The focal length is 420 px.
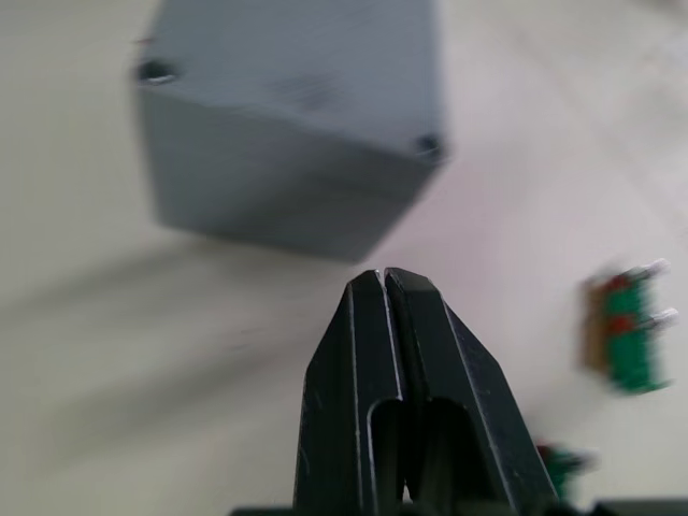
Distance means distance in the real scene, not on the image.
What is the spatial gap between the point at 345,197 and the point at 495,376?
0.195 feet

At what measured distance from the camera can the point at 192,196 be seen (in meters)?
0.11

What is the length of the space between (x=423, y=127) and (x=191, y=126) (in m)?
0.05

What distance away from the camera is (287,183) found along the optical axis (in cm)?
10.5

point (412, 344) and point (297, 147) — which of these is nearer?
point (412, 344)

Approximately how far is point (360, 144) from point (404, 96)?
0.069 feet

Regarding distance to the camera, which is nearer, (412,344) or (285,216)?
(412,344)

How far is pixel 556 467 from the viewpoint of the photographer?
11.4cm

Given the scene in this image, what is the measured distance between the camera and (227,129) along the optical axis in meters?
0.09

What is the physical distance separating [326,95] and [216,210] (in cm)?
4.5

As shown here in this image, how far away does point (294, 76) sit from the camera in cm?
9.4

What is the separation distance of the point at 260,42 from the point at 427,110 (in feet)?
0.14

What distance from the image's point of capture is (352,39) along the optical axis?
10.5 cm

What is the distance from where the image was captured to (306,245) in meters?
0.13

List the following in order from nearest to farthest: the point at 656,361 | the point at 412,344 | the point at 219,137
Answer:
the point at 412,344 < the point at 219,137 < the point at 656,361

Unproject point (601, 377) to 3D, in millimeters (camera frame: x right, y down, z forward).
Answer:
(92, 45, 149)

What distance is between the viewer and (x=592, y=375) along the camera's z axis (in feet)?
0.49

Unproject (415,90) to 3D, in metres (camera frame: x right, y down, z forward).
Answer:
(0.018, -0.040, 0.104)

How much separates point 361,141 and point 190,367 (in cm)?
7.1

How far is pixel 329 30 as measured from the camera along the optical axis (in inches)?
4.11

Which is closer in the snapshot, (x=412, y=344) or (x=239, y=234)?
(x=412, y=344)

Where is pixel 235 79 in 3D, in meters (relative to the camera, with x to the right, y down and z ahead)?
(-0.023, -0.037, 0.089)

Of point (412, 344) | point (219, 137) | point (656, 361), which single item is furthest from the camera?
point (656, 361)
